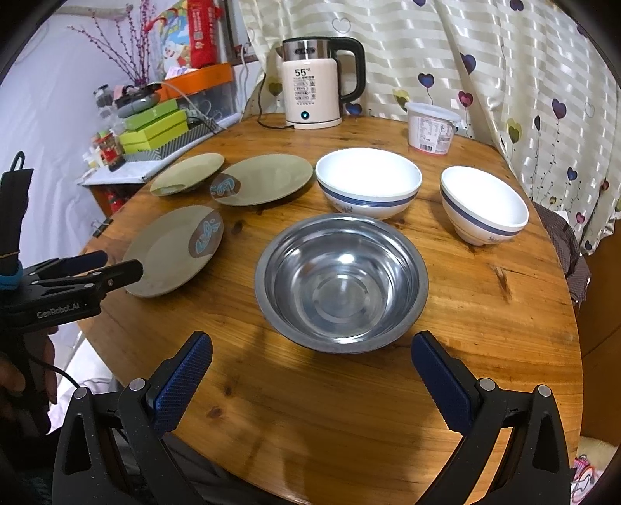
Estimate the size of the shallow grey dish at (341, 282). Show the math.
Real span ≈ 12.7 cm
Edges: (254, 283), (428, 283)
Span in pixels = 428 - 254 = 174 px
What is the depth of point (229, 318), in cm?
19.8
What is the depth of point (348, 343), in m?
0.134
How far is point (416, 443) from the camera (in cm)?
11.7
